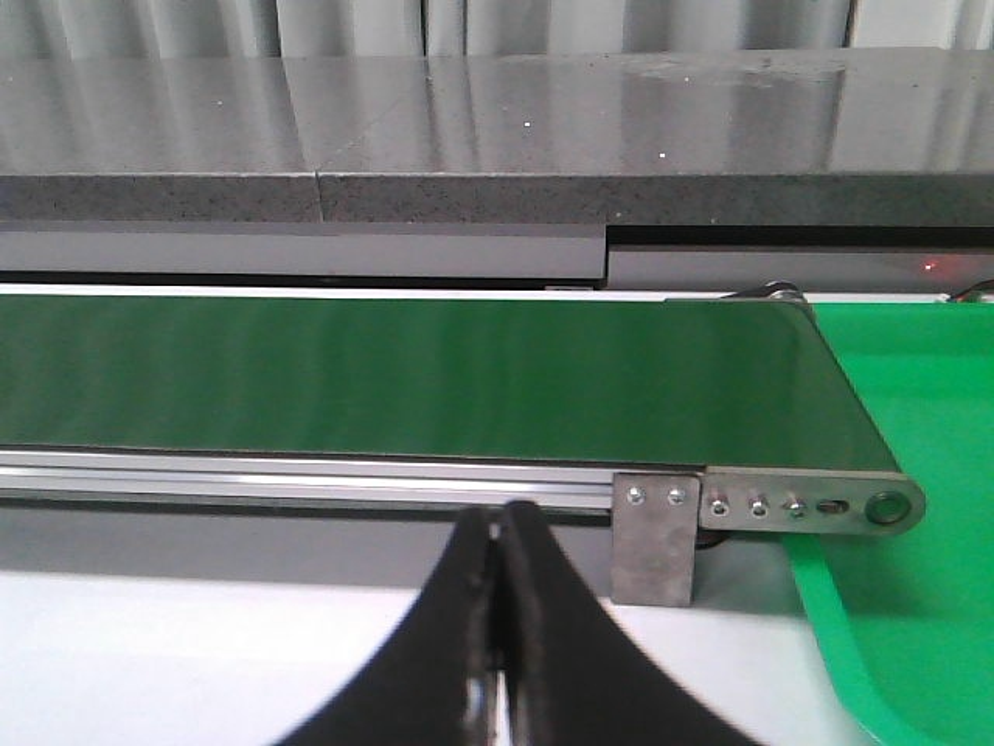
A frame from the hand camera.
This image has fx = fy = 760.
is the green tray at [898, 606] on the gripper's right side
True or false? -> true
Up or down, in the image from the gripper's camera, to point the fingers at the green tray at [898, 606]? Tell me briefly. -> In the picture, down.
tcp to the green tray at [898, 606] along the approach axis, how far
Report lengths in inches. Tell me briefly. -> Approximately 6.6 inches.
